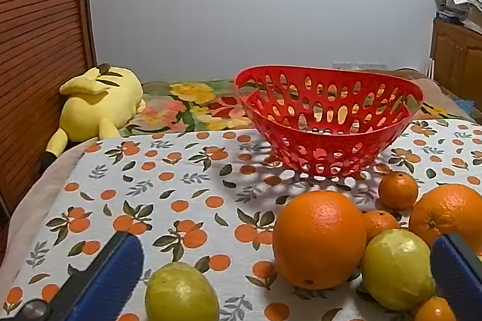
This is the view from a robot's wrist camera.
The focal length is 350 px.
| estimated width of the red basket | 17.1 centimeters |
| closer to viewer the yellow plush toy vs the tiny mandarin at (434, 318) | the tiny mandarin |
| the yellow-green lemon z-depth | 23.6 centimeters |
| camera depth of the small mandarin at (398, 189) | 35.9 centimeters |
